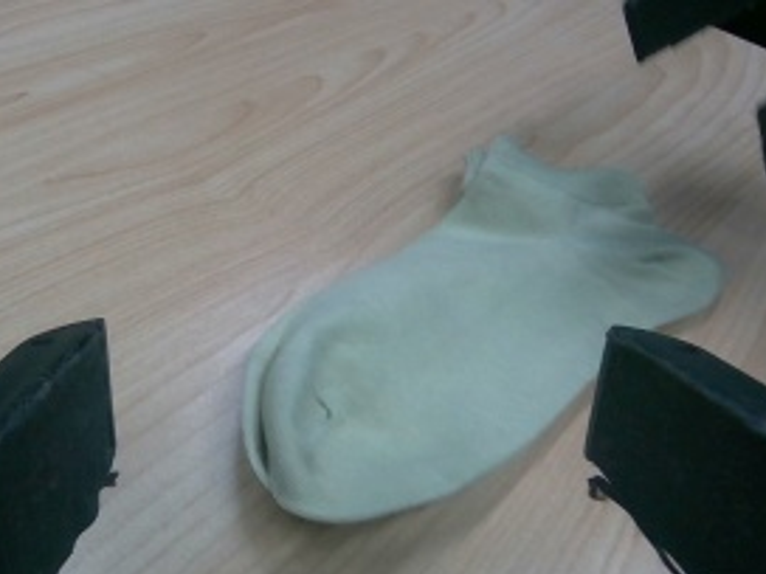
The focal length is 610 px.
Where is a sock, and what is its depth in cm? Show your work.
Position in the image: (418, 372)
Endpoints: (396, 256), (538, 434)
Size in the image = sqrt((538 - 396)**2 + (434 - 256)**2) = 228 px
Physical size ~ 7.1 cm
Distance from the camera = focal length * physical size / size in the image = 610 * 7.1 / 228 = 19.0 cm
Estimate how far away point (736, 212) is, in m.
0.263
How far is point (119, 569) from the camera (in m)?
0.141
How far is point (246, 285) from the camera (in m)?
0.202
